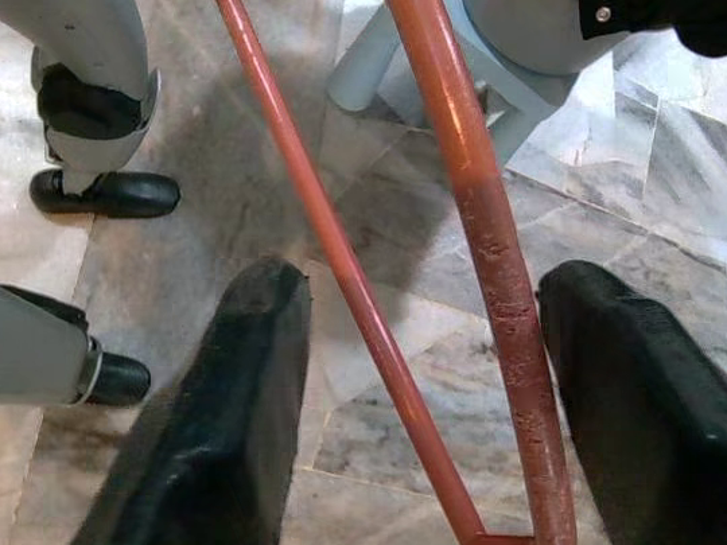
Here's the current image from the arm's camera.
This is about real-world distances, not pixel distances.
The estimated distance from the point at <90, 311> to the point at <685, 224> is 106.7 cm.
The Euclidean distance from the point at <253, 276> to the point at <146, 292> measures 70.6 cm.
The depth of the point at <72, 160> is 62.0 cm.
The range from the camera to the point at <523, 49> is 65.7 cm.
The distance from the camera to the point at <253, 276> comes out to 9.6 cm.
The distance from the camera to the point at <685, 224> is 107.2 cm.
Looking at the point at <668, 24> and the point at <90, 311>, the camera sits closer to the point at <668, 24>.
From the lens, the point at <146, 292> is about 74.7 cm away.
